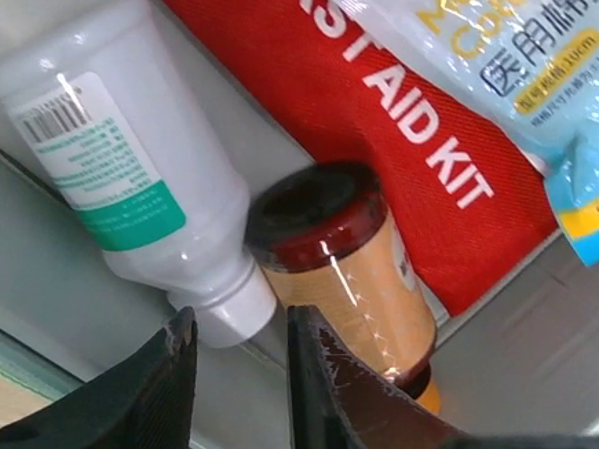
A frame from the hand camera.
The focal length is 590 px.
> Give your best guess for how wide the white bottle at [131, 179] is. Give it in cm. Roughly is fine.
4 centimeters.
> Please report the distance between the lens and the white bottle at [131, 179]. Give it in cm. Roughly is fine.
14 centimeters.
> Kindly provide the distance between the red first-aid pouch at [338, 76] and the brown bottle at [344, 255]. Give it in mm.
52 millimeters.
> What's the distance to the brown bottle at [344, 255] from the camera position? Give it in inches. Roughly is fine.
7 inches.
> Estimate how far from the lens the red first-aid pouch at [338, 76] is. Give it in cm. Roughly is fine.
17 centimeters.
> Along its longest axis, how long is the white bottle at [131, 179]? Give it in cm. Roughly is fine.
10 centimeters.
